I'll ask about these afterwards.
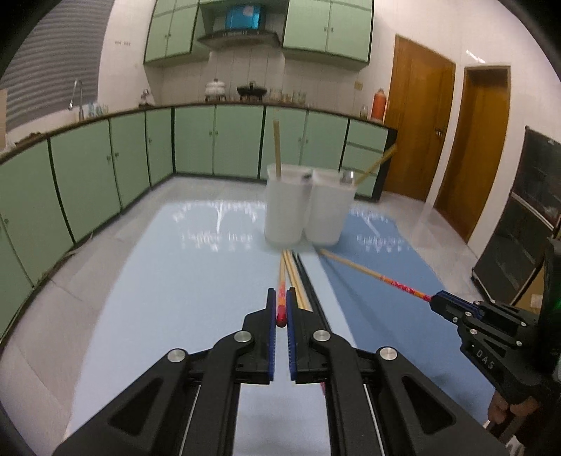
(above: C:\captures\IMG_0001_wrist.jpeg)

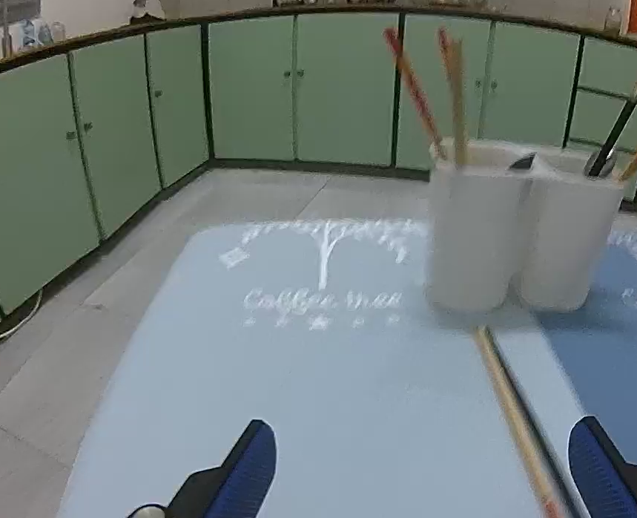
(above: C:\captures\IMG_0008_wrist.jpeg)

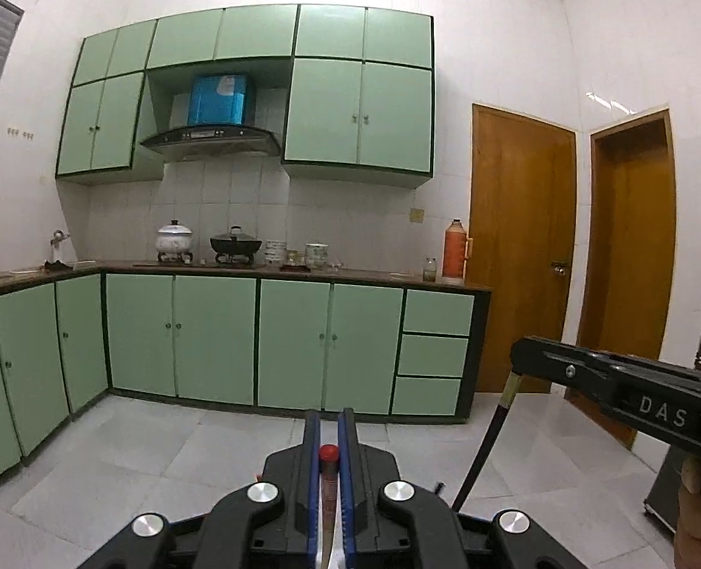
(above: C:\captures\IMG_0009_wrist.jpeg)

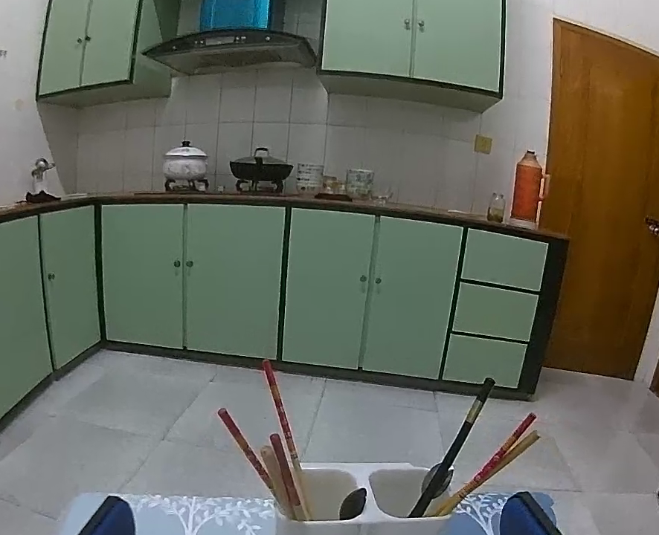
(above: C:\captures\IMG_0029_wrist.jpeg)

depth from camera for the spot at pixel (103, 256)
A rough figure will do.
about 7 feet
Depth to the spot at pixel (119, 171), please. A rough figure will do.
about 8 feet
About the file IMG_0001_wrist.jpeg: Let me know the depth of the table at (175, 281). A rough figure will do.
about 1 foot
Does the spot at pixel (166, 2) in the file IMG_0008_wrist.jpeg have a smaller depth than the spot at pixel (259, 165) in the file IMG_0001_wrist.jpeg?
no
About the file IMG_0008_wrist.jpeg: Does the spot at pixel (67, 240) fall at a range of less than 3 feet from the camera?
no
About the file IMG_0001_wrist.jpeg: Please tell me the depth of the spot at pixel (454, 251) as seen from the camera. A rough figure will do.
about 5 feet
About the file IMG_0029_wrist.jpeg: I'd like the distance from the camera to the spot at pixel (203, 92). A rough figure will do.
about 8 feet
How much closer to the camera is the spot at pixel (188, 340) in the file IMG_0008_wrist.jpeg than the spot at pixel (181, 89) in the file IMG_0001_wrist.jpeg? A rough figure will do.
5 feet
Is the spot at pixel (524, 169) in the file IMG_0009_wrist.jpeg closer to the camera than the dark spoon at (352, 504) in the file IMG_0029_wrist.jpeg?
no
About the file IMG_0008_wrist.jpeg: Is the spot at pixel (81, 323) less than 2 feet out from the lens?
no
